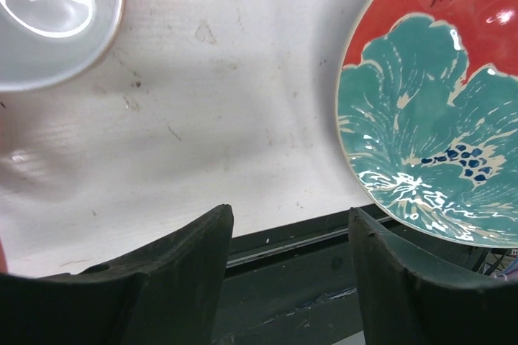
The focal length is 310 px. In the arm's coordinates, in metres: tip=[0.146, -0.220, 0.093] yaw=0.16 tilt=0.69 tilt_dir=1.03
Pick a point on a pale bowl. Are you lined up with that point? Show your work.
Pale bowl: pixel (47, 36)
Where the gripper would land if it went straight down: (237, 159)
Error right in the picture ≈ -0.091 m
Error up in the picture ≈ 0.080 m
Picture right, in the arm's axes = (cos(yaw), sin(yaw)) = (cos(0.16), sin(0.16)) = (0.987, 0.159)
Picture up, in the arm's axes = (-sin(yaw), cos(yaw)) = (-0.159, 0.987)
Move = error right × picture right + error up × picture up = -0.091 × (0.987, 0.159) + 0.080 × (-0.159, 0.987) = (-0.103, 0.064) m
Goal = tip + move = (0.146, -0.220) + (-0.103, 0.064) = (0.043, -0.156) m
Distance to move = √((-0.103)² + 0.064²) = 0.121 m
Lined up (within 0.02 m)? 0.121 ≥ 0.02, so no
